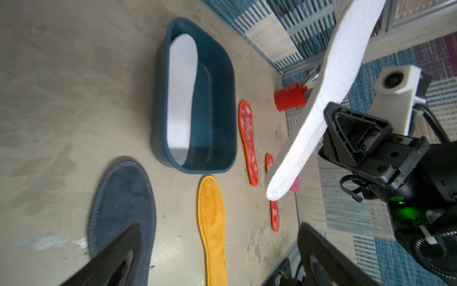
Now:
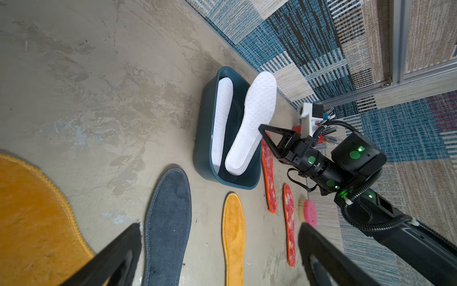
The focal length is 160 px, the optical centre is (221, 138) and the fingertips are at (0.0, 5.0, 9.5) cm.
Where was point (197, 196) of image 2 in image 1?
[161, 188]
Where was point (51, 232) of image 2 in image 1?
out of view
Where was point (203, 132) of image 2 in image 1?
[159, 110]
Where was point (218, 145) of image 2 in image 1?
[184, 125]
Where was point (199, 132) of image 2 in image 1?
[155, 111]
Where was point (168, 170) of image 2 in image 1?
[114, 165]
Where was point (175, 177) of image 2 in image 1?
[126, 174]
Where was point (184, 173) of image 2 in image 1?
[139, 165]
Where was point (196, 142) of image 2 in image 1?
[153, 123]
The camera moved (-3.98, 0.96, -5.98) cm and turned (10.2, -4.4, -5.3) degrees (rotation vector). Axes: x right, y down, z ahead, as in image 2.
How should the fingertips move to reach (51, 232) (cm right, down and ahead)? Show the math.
In image 1: out of view, so can't triangulate
Depth ≈ 17.3 cm
Right of the camera ≈ -18.4 cm
Down from the camera ≈ 9.6 cm
From the fingertips = (right, down, depth) - fingertips = (-18.4, 9.6, 17.3) - (0.0, 5.0, 9.5) = (-18.4, 4.6, 7.8) cm
Between the fingers? no
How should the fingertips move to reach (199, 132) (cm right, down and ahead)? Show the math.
In image 1: (155, 111)
Lens distortion: small
Corrected for the turn = (155, 111) rotated by (-10.2, 4.4, 5.3) degrees = (171, 135)
Parallax in x = 171 - 199 = -28 px
Pixels from centre = 171 - 221 = -50 px
Depth = (focal length × move right - pixels from centre × move ahead) / parallax = (160 × (-3.98) - (-50) × (-5.98)) / (-28) = (-636.8 - 299) / (-28) = -935.8 / (-28) = 33.4 cm
Right of the camera = (x - centre x) × depth / focal length = (199 - 221) × 33.4 / 160 = -4.6 cm
Down from the camera = (y - centre y) × depth / focal length = (132 - 138) × 33.4 / 160 = -1.3 cm
From the fingertips = (right, down, depth) - fingertips = (-4.6, -1.3, 33.4) - (0.0, 5.0, 9.5) = (-4.6, -6.3, 23.9) cm
Between the fingers? no
